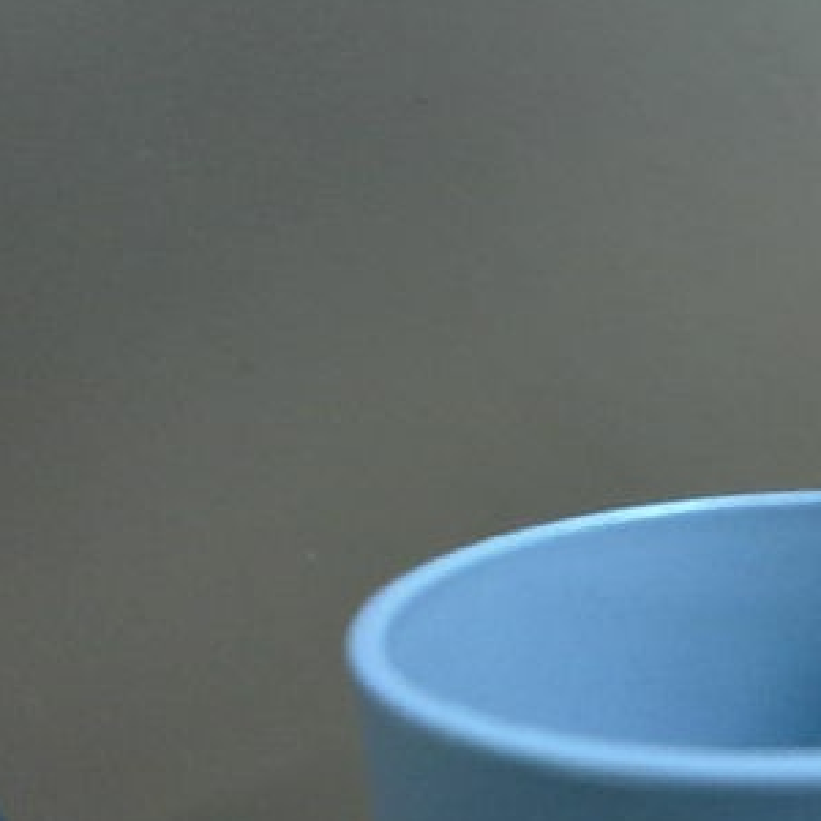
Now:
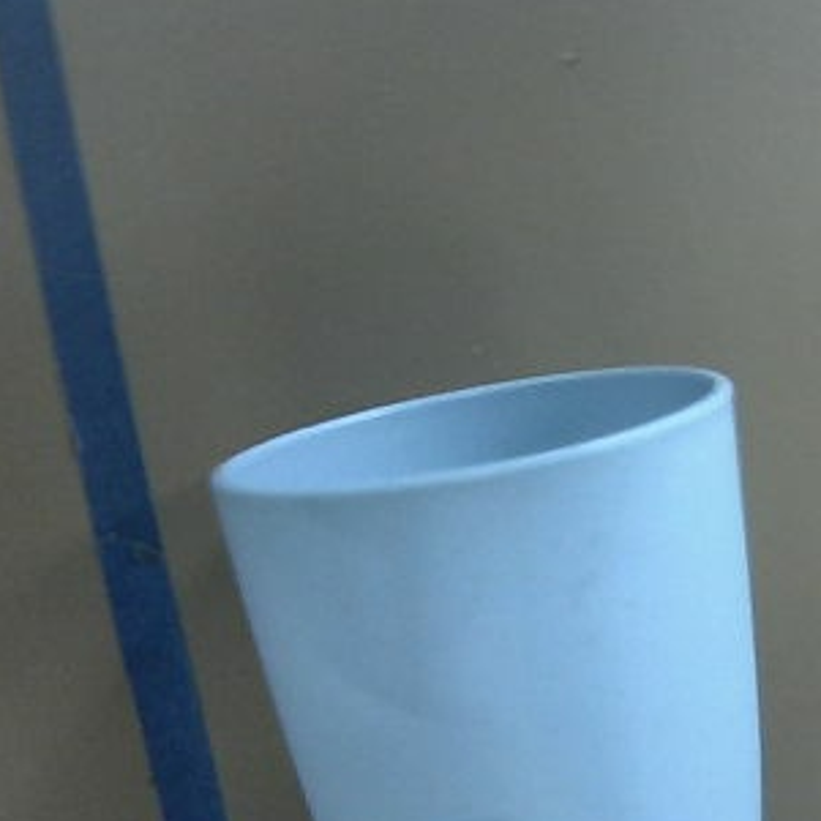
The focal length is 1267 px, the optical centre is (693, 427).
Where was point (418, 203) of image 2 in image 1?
[56, 41]
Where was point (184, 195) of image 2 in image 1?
out of view
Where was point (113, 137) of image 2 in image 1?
out of view
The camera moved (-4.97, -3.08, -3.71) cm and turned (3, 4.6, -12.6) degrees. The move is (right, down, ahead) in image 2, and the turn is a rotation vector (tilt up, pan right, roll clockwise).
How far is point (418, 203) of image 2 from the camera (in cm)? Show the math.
In image 1: (56, 41)
Lens distortion: small
Without the rotation = (56, 41) rotated by (-3, -4.6, 12.6) degrees = (33, -46)
Shift in x = 33 − 418 = -385 px
Pixels from centre = 33 − 693 = -660 px
Depth = (focal length × move right − pixels from centre × move ahead) / shift = (1267 × (-4.97) − (-660) × (-3.71)) / (-385) = (-6296.99 − 2448.6) / (-385) = -8745.59 / (-385) = 22.7 cm
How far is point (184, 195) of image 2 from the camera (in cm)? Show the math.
In image 1: out of view, so can't triangulate
Depth by eye ≈ 21.2 cm
